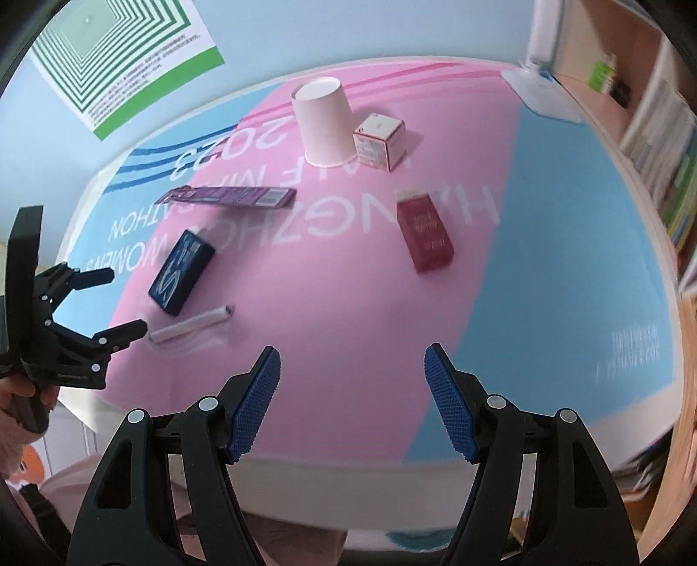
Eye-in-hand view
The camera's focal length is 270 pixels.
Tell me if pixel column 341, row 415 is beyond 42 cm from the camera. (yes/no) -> No.
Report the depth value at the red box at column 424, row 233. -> 19.9 cm.
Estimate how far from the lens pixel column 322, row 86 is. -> 21.0 cm.
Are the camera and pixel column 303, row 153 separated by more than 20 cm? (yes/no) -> Yes.
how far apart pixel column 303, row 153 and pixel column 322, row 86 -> 9.8 cm.
